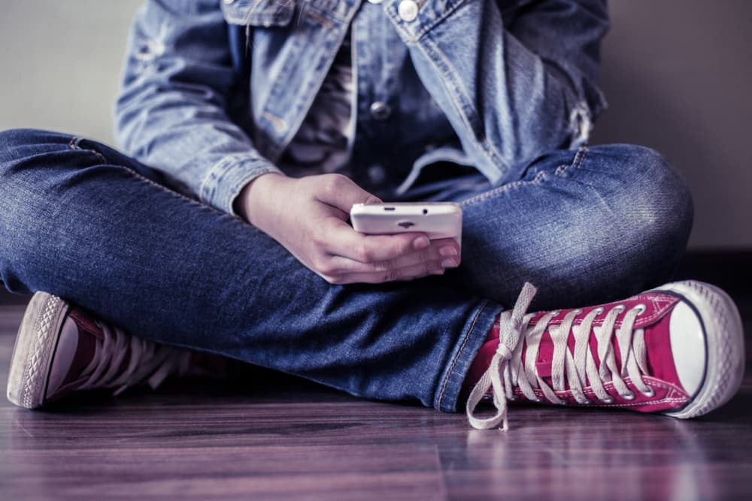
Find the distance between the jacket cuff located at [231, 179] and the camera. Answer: approx. 0.840m
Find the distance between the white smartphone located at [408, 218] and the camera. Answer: approx. 0.714m
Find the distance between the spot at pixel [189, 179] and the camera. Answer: approx. 0.871m
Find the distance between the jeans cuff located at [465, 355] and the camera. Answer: approx. 0.771m
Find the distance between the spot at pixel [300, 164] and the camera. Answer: approx. 0.970m
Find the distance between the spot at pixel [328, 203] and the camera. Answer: approx. 0.761m
